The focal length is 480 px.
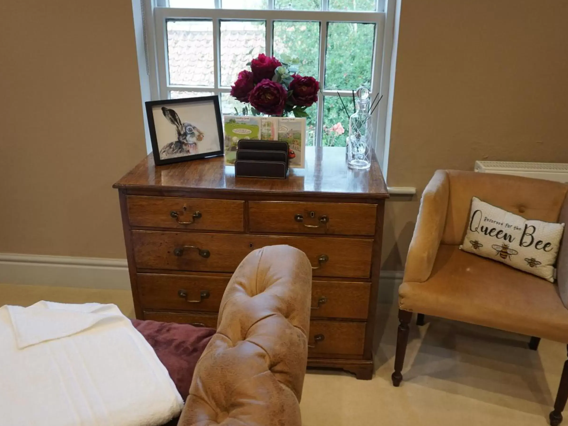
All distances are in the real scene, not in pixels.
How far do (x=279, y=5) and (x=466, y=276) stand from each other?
4.60ft

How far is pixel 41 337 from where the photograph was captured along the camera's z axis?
99cm

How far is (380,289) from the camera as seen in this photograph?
2.43m

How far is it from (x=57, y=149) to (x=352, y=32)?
1.46m

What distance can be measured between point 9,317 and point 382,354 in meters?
1.50

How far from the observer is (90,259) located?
249 cm

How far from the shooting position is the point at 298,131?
177 centimetres

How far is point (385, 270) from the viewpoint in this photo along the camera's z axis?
2.40 m

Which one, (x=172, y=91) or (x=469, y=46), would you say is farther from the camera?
(x=172, y=91)

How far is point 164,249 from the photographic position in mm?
1786

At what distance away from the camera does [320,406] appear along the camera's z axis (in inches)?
71.1

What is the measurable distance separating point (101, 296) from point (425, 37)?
76.8 inches

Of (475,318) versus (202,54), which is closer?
(475,318)

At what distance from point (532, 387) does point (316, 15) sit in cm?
178

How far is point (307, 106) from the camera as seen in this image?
6.04ft

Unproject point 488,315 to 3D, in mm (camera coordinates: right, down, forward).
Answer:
(694, 348, 1616)

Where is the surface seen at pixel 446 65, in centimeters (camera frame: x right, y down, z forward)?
(68, -61, 199)

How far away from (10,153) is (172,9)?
1.01 metres

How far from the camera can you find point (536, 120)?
203cm

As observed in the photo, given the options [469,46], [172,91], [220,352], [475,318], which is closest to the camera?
[220,352]

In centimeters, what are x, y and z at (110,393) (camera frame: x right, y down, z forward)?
(-32, 33, 91)

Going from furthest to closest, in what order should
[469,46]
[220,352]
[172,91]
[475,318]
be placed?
1. [172,91]
2. [469,46]
3. [475,318]
4. [220,352]

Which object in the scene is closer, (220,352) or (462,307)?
(220,352)
